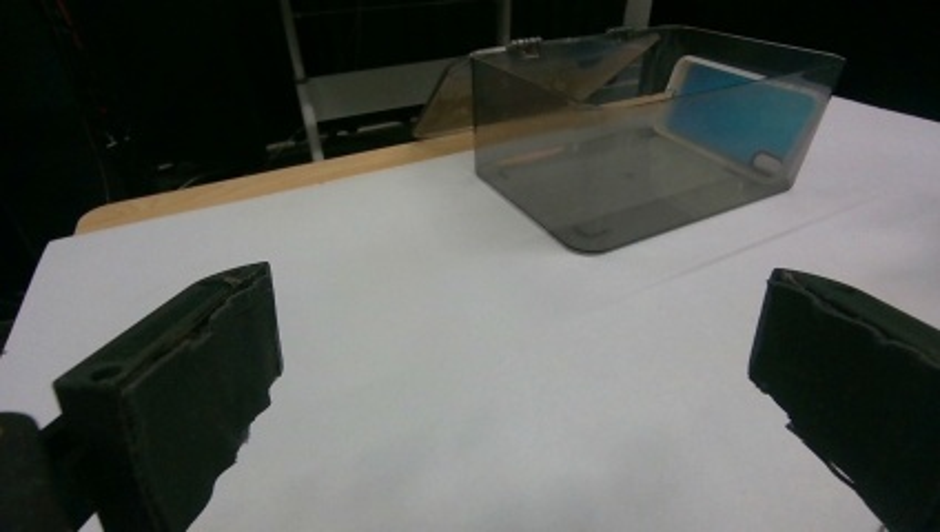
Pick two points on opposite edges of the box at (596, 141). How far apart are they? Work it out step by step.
Real size ≈ 25.4 cm
Edges: (476, 149), (815, 127)
Apparent size = √((815 − 476)² + (149 − 127)²) = 340 px
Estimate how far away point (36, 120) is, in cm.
100.4
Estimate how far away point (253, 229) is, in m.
0.36
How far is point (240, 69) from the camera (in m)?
1.42
